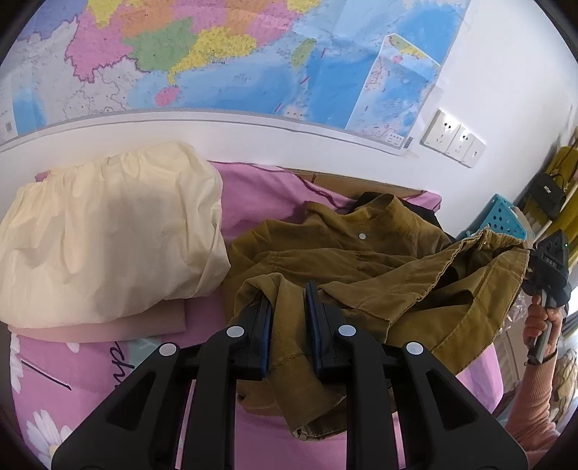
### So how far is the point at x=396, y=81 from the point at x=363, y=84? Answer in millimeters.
62 millimeters

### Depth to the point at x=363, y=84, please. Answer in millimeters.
274 millimeters

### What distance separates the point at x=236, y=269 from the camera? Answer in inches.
9.9 inches

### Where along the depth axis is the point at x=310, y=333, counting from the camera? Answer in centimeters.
8.5 centimeters

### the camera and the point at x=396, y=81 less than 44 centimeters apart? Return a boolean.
true

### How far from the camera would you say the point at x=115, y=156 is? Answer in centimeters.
21.2 centimeters

